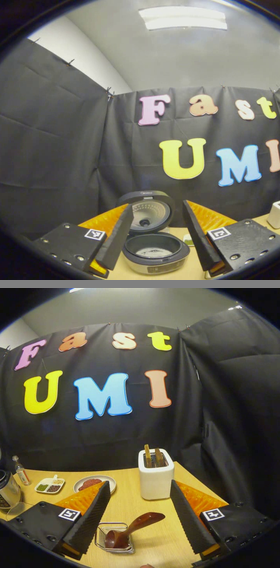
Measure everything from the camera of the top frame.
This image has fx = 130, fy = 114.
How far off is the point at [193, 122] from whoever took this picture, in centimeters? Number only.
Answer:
96.7
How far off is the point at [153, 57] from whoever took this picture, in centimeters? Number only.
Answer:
215.0
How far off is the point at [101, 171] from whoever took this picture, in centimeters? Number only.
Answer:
104.1
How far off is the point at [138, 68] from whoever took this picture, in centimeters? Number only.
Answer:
257.2
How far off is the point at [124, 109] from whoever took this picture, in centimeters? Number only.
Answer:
128.2
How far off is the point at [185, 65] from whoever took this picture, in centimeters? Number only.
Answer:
218.8
